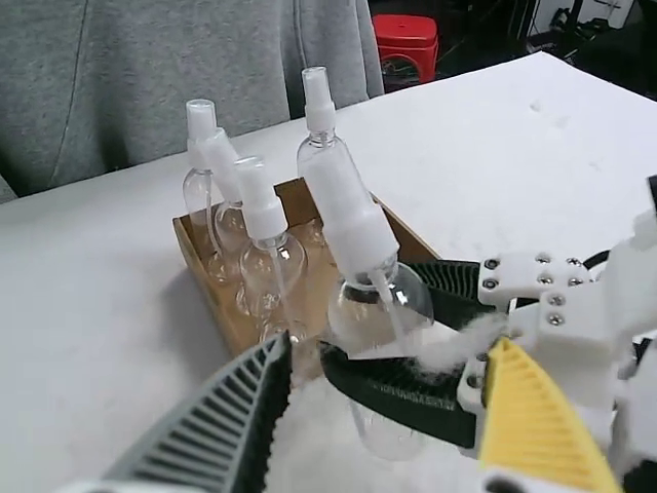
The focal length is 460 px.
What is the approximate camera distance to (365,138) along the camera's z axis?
0.542 m

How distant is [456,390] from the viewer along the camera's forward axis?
0.146m

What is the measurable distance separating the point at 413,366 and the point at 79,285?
12.94 inches

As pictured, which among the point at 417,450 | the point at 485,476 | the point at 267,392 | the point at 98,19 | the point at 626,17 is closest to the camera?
the point at 485,476

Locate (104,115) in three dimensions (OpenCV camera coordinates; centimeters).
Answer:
(-22.8, -13.2, 47.0)

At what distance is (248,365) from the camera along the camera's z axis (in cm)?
10.7

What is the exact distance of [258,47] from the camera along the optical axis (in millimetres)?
484

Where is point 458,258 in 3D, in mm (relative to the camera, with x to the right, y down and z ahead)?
(109, 10, 395)

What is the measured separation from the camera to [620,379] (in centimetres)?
13.4

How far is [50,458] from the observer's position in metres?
0.282

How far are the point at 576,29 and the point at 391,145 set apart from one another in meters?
2.024

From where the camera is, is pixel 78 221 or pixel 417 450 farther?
pixel 78 221

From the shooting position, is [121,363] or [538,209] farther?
[538,209]

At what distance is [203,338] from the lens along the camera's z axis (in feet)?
1.129

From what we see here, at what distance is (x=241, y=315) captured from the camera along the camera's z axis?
1.113 ft

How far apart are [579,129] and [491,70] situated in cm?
18.2

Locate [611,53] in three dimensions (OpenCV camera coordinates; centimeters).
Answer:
(96.4, -66.0, 158.9)

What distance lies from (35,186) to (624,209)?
59.1 centimetres

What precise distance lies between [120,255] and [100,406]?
0.487ft

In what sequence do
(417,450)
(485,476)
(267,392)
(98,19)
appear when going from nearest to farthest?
(485,476), (267,392), (417,450), (98,19)

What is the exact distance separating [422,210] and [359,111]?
20.5 centimetres

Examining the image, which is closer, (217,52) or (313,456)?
(313,456)

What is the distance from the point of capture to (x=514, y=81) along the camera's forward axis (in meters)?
0.645
